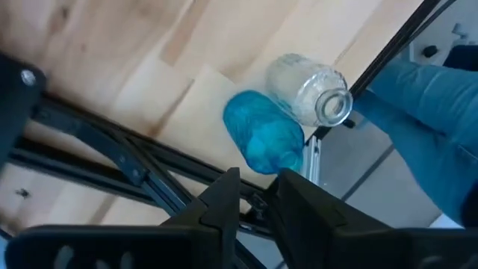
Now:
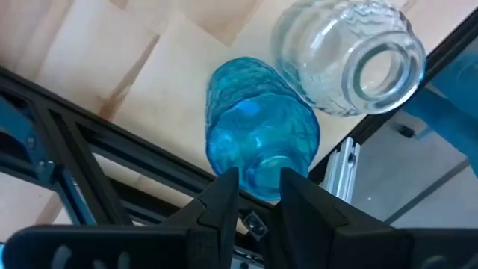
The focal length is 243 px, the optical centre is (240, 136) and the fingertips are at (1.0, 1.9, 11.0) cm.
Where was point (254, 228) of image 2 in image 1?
[256, 204]
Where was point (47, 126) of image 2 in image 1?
[130, 148]
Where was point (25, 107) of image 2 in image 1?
[115, 138]
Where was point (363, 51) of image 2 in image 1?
[325, 96]
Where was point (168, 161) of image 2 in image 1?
[194, 162]
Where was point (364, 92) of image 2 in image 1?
[327, 116]
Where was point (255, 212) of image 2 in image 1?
[257, 193]
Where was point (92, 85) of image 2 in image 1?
[147, 116]
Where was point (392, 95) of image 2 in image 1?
[339, 117]
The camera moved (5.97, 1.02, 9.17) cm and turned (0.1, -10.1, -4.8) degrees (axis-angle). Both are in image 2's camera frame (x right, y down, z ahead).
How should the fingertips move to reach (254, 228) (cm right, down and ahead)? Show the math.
Same point in image 1: (256, 204)
Lens distortion: small
Corrected for the turn = (256, 204) rotated by (-0.1, 10.1, 4.8) degrees = (294, 209)
Disparity in x = 294 - 254 = 40 px
Pixels from centre = 294 - 240 = 54 px
Depth = (focal length × move right - pixels from centre × move ahead) / disparity = (243 × 5.97 - 54 × 9.17) / 40 = (1450.71 - 495.18) / 40 = 955.53 / 40 = 23.9 cm
Right of the camera = (x - centre x) × depth / focal length = (254 - 240) × 23.9 / 243 = 1.4 cm
Down from the camera = (y - centre y) × depth / focal length = (228 - 136) × 23.9 / 243 = 9.0 cm
From the fingertips = (right, down, depth) - fingertips = (1.4, 9.0, 23.9) - (1.0, 1.9, 11.0) = (0.4, 7.1, 12.9) cm
Between the fingers? no
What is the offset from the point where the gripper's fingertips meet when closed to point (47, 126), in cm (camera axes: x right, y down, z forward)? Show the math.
Same point in image 1: (130, 148)
Lens distortion: small
Corrected for the turn = (130, 148) rotated by (-0.1, 10.1, 4.8) degrees = (178, 141)
Disparity in x = 178 - 47 = 131 px
Pixels from centre = 178 - 240 = -62 px
Depth = (focal length × move right - pixels from centre × move ahead) / disparity = (243 × 5.97 - (-62) × 9.17) / 131 = (1450.71 - (-568.54)) / 131 = 2019.25 / 131 = 15.4 cm
Right of the camera ≈ -12.4 cm
Down from the camera ≈ -0.6 cm
From the fingertips = (right, down, depth) - fingertips = (-12.4, -0.6, 15.4) - (1.0, 1.9, 11.0) = (-13.4, -2.5, 4.4) cm
Between the fingers? no
